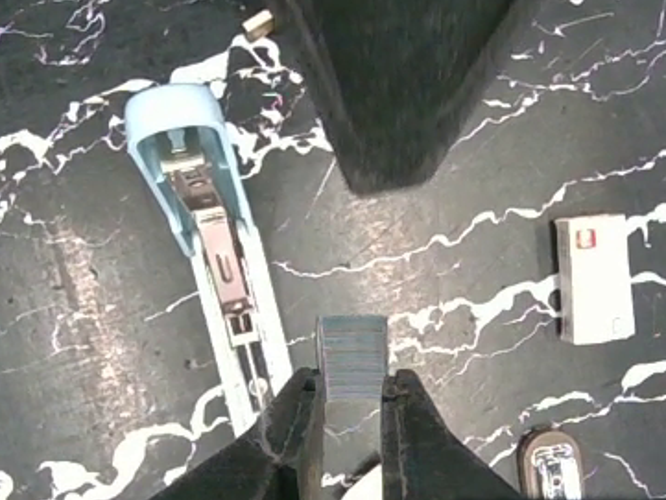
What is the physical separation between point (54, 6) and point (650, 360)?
0.995ft

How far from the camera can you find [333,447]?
353 mm

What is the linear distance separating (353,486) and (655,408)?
146 millimetres

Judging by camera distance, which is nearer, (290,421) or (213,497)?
(213,497)

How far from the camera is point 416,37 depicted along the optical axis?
10.5 cm

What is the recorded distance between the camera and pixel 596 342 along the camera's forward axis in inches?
13.35

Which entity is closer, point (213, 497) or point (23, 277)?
point (213, 497)

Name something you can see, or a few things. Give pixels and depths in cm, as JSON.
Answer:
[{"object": "small cardboard box", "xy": [594, 279], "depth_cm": 33.8}, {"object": "staples", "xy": [353, 353], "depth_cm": 14.3}]

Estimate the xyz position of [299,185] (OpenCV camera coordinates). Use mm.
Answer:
(-14, -27, 350)

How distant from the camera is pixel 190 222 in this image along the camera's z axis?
306 millimetres

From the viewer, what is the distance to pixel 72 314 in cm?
34.5

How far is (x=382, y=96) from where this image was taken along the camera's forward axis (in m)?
0.110

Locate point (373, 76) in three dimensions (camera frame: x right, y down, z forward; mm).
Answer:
(6, -23, 109)

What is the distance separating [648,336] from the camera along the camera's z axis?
0.361 metres

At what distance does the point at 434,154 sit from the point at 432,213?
241 mm

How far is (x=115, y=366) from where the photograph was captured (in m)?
0.347

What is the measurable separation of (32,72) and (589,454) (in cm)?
29.6
